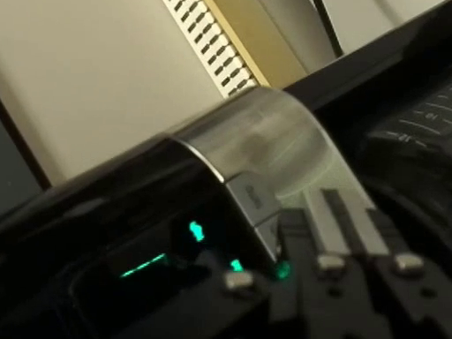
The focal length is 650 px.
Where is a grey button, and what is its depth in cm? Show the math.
Position in the image: (252, 197)
Endpoints: (238, 175), (267, 217)
Span in pixels = sqrt((267 - 238)^2 + (217 - 175)^2) = 51 px
Actual span: about 1.6 cm
Distance = focal length * actual span / span in pixels = 650 * 1.6 / 51 = 20.4 cm
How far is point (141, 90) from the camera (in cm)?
65.6
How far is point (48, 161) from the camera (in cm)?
59.1
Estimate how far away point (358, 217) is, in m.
0.156
